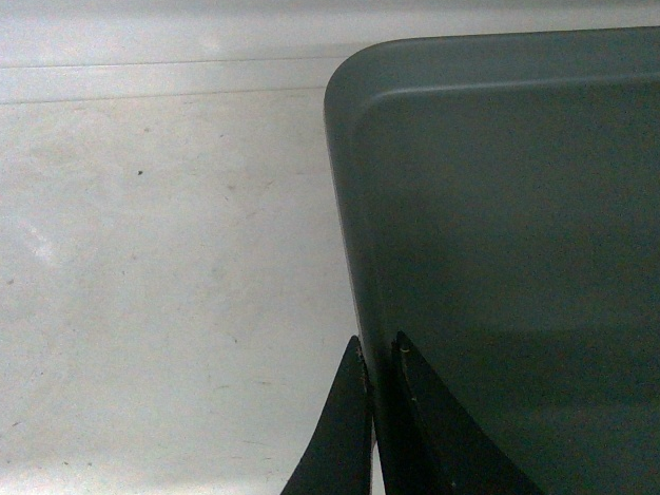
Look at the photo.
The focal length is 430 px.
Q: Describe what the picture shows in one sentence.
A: Two dark gripper fingers are at the edge of a dark grey-green tray with a rounded corner, which sits on a pale, slightly dirty surface.
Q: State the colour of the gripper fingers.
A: Black
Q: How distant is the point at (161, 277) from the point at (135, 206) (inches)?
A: 2.0 inches
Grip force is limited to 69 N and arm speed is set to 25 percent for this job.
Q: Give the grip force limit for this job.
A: 69 N
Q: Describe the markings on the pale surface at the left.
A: Small dark specks and faint smudges
